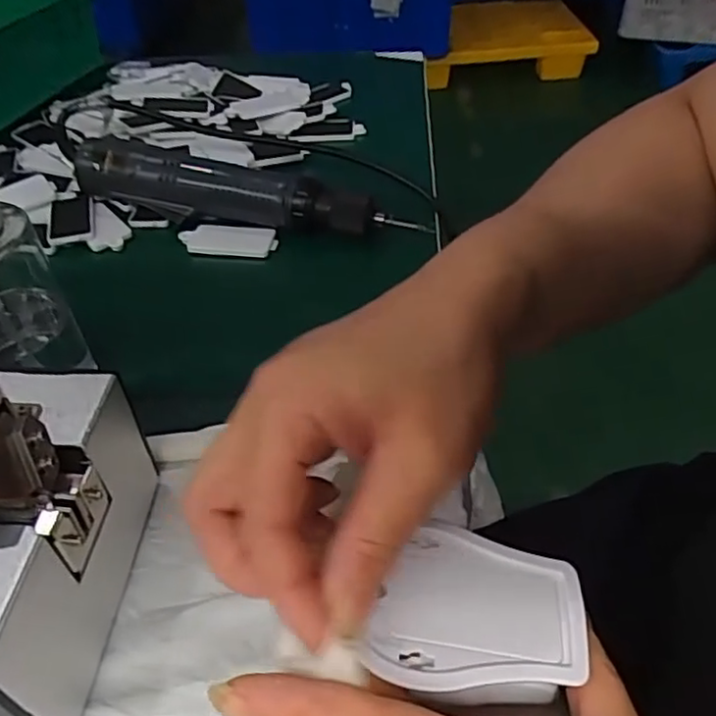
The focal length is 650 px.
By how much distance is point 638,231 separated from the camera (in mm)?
285

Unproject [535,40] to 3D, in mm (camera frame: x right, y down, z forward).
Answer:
(599, -1074, 2213)

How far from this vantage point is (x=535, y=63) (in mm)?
2225

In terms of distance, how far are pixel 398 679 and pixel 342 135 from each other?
478 millimetres

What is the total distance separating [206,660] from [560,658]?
0.14m

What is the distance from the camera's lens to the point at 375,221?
46.3cm

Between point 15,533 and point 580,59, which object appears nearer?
point 15,533

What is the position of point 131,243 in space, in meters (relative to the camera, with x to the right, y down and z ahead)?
(-0.167, -0.085, 0.484)

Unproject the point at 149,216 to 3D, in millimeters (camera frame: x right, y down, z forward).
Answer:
(-157, -107, 494)

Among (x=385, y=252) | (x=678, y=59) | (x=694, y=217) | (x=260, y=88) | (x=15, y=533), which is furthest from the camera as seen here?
(x=678, y=59)

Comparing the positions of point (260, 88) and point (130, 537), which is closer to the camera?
point (130, 537)

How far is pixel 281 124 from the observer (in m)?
0.58

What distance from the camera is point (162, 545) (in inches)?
12.20

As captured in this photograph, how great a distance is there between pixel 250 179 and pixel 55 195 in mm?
166

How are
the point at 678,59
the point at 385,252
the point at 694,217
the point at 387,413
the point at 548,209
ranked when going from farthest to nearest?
1. the point at 678,59
2. the point at 385,252
3. the point at 694,217
4. the point at 548,209
5. the point at 387,413

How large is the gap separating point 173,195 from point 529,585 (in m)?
0.37

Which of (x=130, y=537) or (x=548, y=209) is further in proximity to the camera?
(x=130, y=537)

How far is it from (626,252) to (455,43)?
8.048 feet

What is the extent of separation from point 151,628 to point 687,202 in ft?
0.98

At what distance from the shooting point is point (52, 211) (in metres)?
0.51

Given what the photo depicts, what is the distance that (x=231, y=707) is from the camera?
183 mm

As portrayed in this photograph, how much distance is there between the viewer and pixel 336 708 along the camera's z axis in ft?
0.60

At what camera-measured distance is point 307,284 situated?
47.0 centimetres
